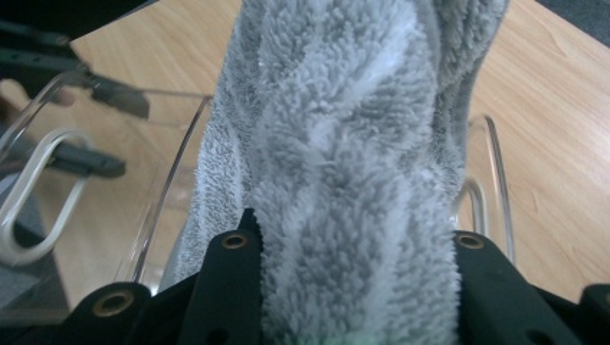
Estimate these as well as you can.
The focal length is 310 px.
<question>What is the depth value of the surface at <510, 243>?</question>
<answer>0.268 m</answer>
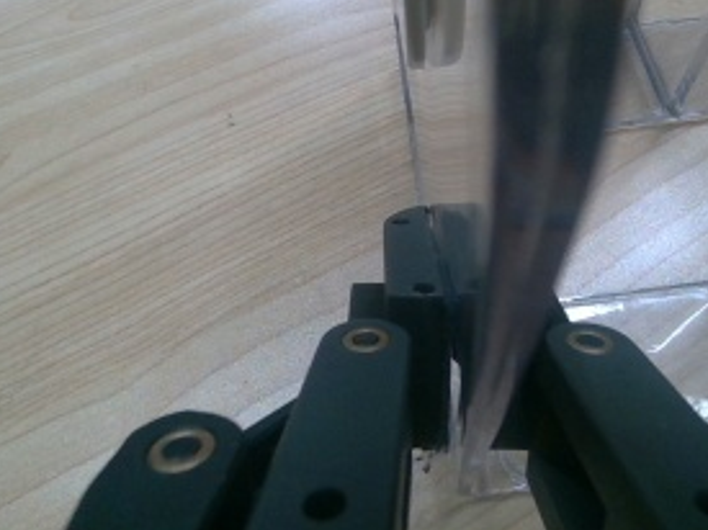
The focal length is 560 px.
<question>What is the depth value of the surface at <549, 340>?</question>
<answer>0.076 m</answer>
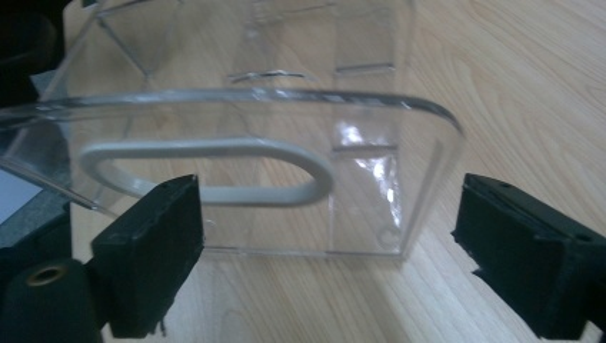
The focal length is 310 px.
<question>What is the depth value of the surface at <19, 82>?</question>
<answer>0.331 m</answer>
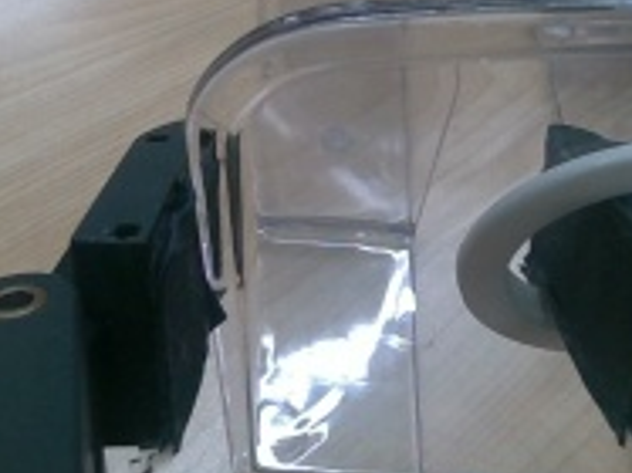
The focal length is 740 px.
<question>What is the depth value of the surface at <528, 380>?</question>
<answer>0.200 m</answer>
